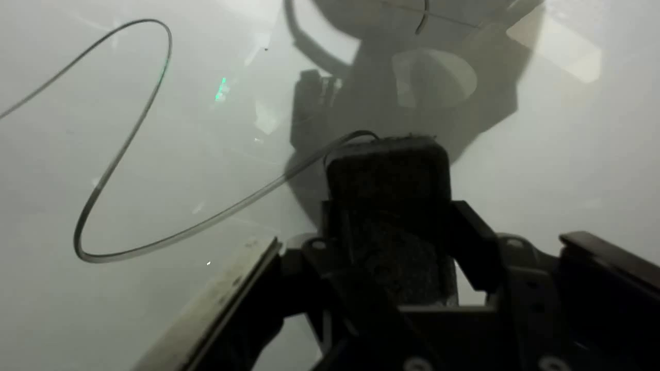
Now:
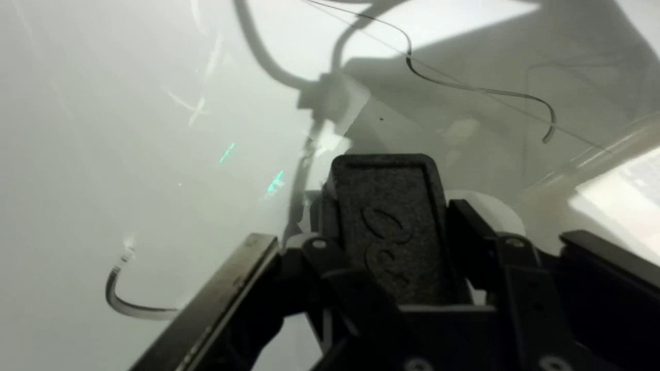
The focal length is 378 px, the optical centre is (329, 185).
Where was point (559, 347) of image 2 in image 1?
on the gripper
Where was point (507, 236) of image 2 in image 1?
on the gripper
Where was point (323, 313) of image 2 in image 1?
on the gripper
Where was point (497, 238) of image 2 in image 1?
on the gripper
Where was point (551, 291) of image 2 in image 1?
on the gripper
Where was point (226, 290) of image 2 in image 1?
on the gripper
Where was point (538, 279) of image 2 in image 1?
on the gripper
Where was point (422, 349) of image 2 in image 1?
on the gripper
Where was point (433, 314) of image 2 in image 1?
on the gripper
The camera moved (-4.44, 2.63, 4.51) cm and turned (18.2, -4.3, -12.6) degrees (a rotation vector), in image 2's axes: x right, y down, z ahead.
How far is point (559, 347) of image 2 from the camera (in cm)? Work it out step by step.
In image 1: it moves with the camera, so can't triangulate
Depth by eye ~ 7.5 cm
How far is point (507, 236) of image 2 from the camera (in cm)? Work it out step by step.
In image 1: it moves with the camera, so can't triangulate
Depth by eye ~ 13.0 cm
